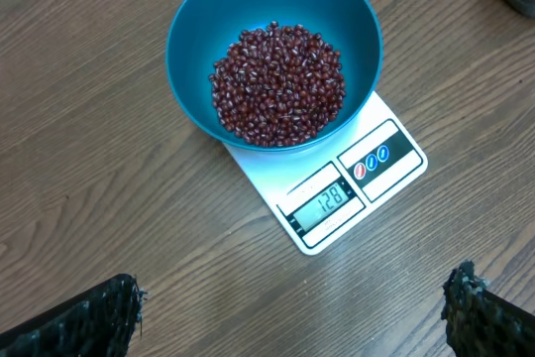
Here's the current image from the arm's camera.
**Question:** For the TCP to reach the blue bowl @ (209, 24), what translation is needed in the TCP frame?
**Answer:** 8 cm to the left, 7 cm up, 24 cm forward

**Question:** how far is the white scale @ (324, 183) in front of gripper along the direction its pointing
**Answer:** Approximately 20 cm

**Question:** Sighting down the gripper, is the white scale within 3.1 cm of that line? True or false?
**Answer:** False

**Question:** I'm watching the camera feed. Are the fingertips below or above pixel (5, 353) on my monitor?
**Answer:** Above

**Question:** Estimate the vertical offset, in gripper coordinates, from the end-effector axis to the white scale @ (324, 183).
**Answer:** 7 cm down

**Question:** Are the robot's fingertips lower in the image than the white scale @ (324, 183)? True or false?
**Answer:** True

